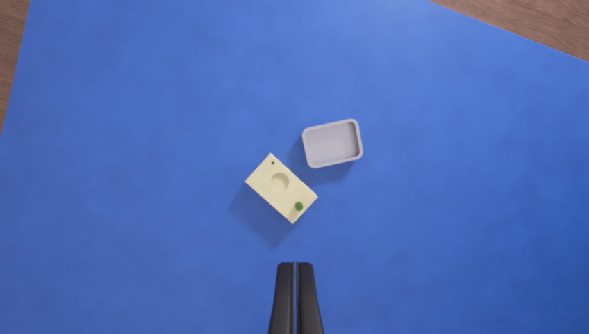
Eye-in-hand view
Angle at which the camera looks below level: 83°
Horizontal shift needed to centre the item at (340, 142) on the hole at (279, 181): 10 cm
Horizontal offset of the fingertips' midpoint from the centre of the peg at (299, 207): 6 cm
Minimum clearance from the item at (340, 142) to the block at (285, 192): 3 cm
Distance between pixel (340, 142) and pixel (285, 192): 12 cm
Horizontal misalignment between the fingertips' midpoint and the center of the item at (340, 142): 9 cm
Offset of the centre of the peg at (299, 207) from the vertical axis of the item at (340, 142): 11 cm
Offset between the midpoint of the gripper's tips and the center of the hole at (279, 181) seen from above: 2 cm
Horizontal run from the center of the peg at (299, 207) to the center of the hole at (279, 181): 5 cm
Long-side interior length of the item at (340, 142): 8 cm
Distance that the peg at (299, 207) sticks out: 1 cm
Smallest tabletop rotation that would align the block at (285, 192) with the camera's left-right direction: 43°
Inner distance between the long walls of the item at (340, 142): 6 cm
